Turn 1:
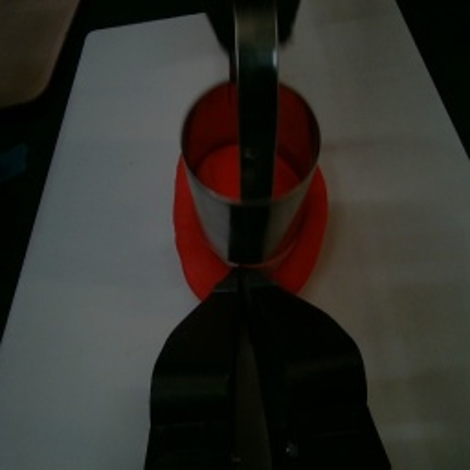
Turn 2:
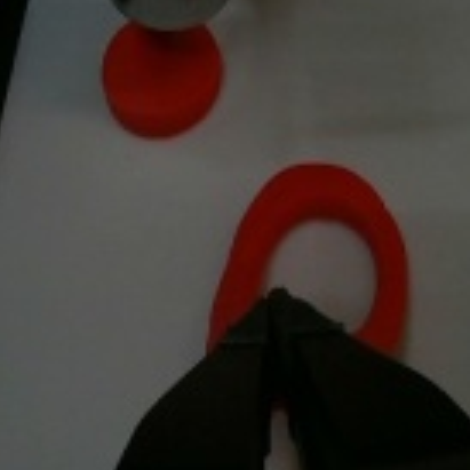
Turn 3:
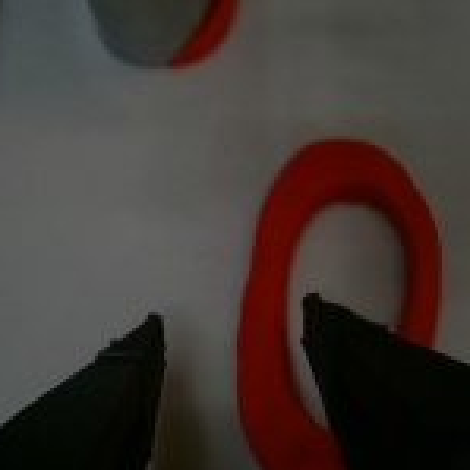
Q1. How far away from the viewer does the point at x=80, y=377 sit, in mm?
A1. 103 mm

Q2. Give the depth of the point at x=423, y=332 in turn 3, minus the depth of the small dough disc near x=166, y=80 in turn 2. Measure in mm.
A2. -62 mm

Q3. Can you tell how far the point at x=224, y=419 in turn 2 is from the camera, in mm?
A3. 86 mm

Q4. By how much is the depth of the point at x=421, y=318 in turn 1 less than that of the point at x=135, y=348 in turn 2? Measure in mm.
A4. 60 mm

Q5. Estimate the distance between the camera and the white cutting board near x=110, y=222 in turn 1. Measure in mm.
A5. 172 mm

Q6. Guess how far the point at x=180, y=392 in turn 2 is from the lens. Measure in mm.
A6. 95 mm

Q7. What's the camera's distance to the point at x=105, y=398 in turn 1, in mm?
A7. 137 mm

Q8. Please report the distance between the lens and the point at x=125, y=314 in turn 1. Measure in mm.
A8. 152 mm

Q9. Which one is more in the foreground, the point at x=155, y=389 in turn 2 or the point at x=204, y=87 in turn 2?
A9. the point at x=155, y=389 in turn 2

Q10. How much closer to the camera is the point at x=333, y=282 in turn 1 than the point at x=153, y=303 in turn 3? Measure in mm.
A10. 36 mm

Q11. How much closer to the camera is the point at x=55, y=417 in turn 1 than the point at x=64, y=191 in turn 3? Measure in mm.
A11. 64 mm

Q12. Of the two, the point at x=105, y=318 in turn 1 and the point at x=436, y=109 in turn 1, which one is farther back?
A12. the point at x=436, y=109 in turn 1

